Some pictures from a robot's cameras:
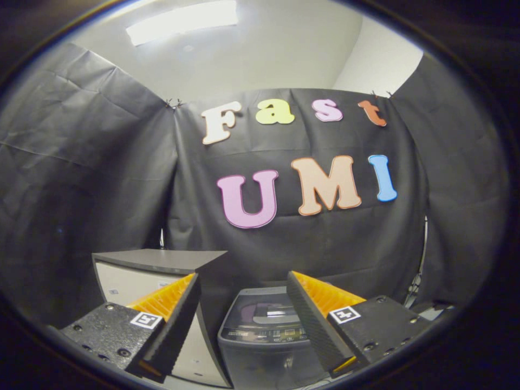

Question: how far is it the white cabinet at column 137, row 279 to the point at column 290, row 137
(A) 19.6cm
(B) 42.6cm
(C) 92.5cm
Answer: C

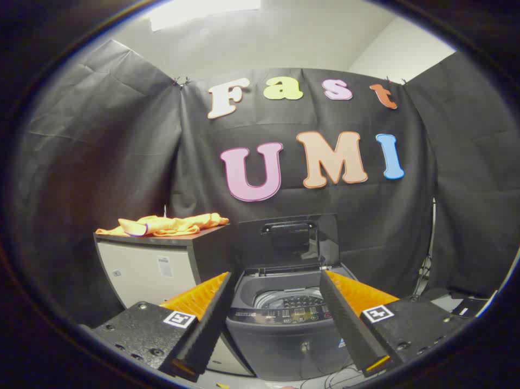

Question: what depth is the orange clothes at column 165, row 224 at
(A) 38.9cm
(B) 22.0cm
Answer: A

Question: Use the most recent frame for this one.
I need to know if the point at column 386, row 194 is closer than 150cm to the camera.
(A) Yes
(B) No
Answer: A

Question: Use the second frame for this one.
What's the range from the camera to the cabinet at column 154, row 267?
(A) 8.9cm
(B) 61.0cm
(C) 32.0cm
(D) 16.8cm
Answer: C

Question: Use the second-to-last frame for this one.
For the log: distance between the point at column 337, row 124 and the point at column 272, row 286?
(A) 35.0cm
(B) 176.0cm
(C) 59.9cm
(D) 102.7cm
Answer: D

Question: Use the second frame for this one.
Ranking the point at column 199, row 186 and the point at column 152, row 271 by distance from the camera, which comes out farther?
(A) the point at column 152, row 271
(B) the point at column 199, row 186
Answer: B

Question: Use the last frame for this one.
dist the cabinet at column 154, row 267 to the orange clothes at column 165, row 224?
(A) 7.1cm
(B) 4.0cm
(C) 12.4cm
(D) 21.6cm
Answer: C

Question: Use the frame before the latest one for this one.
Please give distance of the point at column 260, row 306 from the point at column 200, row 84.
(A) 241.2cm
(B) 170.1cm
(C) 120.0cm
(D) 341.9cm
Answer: B

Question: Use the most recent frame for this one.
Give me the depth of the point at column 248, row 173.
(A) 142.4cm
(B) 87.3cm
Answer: B

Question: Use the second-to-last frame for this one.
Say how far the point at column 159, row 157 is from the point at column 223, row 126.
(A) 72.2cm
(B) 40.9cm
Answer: B

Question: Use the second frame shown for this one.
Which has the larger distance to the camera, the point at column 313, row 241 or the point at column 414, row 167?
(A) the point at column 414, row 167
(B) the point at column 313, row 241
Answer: A

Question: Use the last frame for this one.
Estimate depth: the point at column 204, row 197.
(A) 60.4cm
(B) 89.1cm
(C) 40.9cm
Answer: B

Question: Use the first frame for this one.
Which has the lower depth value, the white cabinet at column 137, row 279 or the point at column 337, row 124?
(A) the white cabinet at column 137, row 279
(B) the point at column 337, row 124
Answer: A

